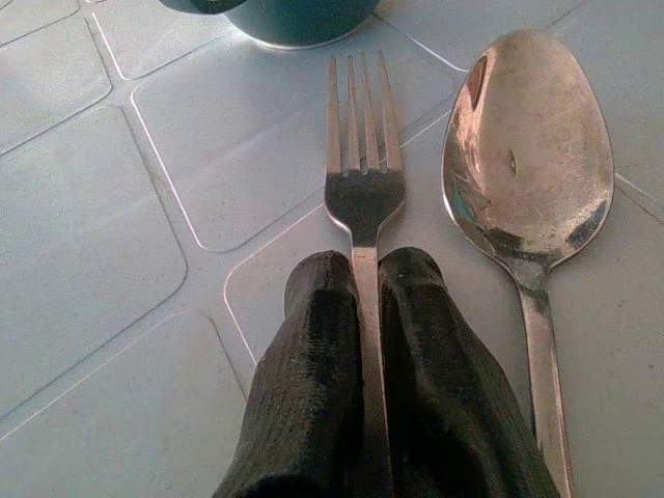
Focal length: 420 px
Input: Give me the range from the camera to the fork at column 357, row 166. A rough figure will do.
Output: 124 mm
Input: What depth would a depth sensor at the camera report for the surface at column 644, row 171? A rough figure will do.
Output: 113 mm
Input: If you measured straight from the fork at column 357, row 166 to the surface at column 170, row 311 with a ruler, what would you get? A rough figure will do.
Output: 66 mm
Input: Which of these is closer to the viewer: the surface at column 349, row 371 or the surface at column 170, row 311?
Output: the surface at column 349, row 371
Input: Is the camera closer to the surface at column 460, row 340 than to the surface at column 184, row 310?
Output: yes
